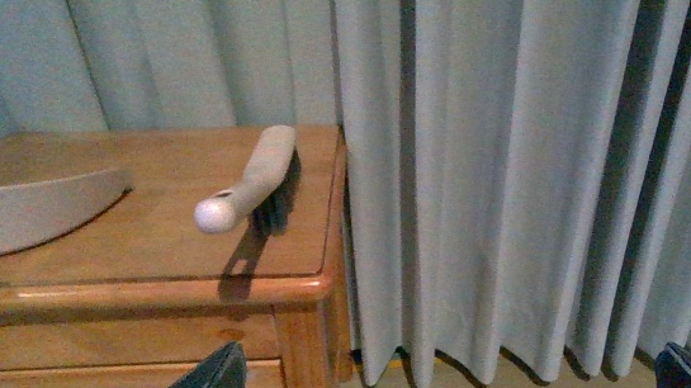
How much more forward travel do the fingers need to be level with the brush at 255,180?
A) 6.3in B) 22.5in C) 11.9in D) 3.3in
C
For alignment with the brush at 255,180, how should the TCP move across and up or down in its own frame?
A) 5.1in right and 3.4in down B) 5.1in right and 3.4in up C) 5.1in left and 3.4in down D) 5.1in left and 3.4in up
C
